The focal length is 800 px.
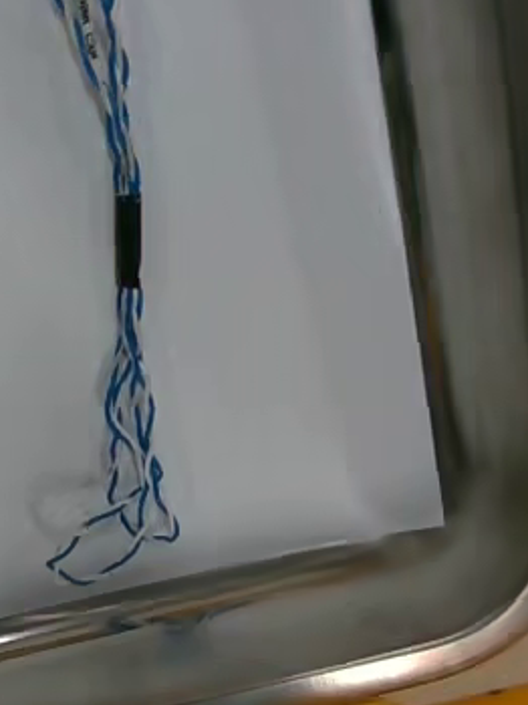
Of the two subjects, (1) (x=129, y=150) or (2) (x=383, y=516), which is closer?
(1) (x=129, y=150)

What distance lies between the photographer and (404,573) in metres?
0.193

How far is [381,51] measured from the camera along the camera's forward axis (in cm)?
16.5

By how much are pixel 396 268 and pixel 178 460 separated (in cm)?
6.6

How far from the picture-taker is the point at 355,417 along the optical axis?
0.190 meters

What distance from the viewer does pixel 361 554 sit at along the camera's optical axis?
0.646 ft

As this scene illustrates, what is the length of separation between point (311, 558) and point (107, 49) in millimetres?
125

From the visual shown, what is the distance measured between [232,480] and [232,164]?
2.88 inches

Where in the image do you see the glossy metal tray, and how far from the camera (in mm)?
(510, 266), 157 mm

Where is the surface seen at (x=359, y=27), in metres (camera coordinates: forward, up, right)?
(0.163, 0.064, 0.018)

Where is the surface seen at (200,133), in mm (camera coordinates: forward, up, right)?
(164, 44, -13)

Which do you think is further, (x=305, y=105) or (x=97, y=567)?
(x=97, y=567)

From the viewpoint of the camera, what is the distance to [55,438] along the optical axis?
17.9cm

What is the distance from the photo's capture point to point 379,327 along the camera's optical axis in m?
0.184

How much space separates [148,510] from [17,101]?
96 millimetres

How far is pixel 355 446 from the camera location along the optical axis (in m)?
0.193

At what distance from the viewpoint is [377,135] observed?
0.170m
